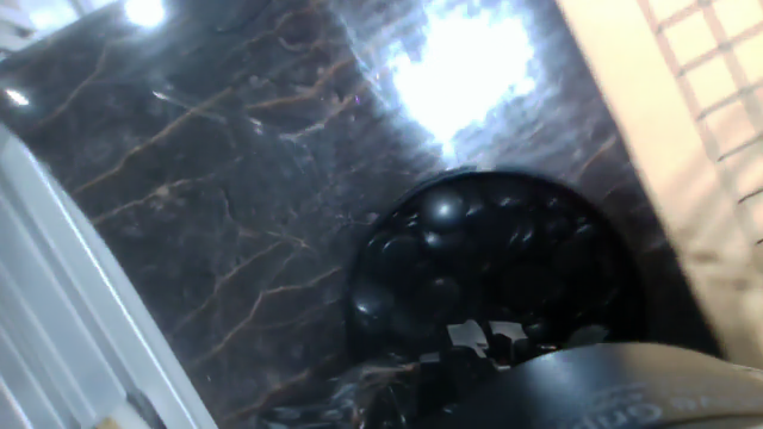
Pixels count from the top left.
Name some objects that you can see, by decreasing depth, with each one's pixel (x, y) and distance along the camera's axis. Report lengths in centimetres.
wooden board with grid: [681, 81], 25.8 cm
black round tray: [527, 249], 23.1 cm

